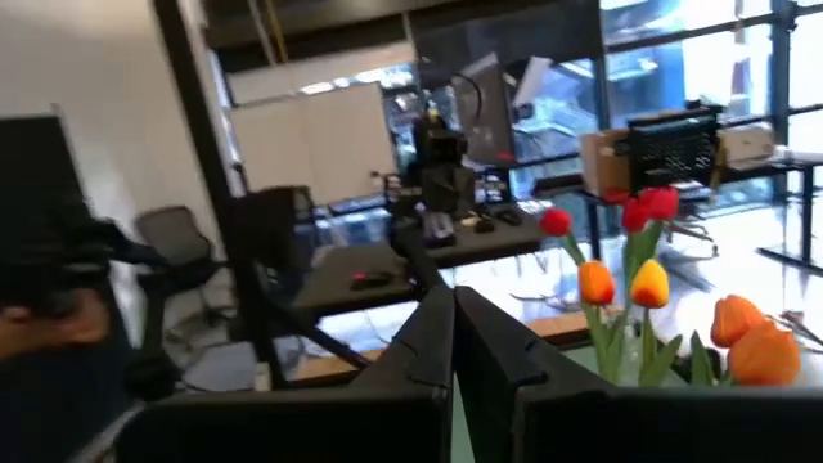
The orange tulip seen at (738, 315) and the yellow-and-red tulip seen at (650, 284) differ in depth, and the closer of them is the orange tulip.
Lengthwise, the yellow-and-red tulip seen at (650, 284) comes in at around 47 millimetres.
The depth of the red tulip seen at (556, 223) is 669 millimetres.
